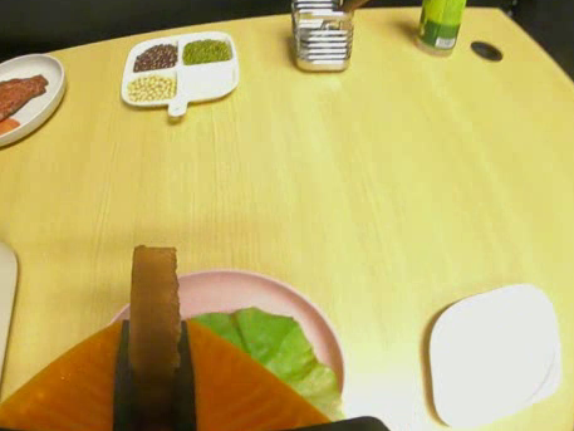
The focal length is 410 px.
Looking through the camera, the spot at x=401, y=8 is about 618 mm away.
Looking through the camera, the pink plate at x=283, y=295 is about 337 mm away.
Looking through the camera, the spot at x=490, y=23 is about 607 mm away.
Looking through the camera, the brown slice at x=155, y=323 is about 122 mm away.
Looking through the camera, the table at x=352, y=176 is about 425 mm away.
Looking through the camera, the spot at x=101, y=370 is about 105 mm away.
